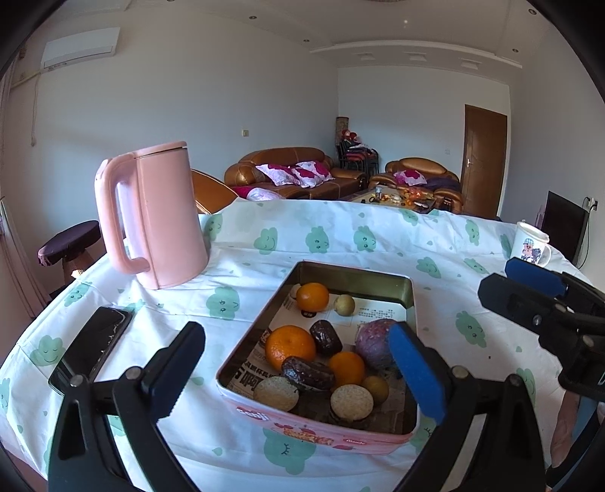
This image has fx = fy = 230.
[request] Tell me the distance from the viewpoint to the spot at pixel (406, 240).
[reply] about 0.438 meters
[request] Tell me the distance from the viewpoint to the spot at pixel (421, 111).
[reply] about 3.189 meters
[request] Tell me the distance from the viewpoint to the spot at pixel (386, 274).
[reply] about 0.272 meters
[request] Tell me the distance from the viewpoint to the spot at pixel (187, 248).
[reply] about 0.337 meters
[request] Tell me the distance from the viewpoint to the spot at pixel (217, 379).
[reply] about 0.147 meters
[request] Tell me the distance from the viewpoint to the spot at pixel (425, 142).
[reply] about 3.408 meters
